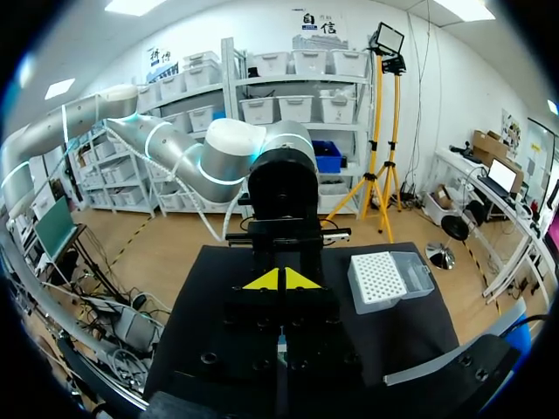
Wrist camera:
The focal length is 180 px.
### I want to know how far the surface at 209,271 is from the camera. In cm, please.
about 45.7 cm

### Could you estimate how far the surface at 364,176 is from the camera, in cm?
about 147.6 cm

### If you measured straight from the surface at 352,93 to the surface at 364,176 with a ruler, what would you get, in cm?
about 70.7 cm

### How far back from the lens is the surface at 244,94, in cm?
about 151.5 cm

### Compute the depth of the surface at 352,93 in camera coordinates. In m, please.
about 1.140 m

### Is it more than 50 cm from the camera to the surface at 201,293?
no

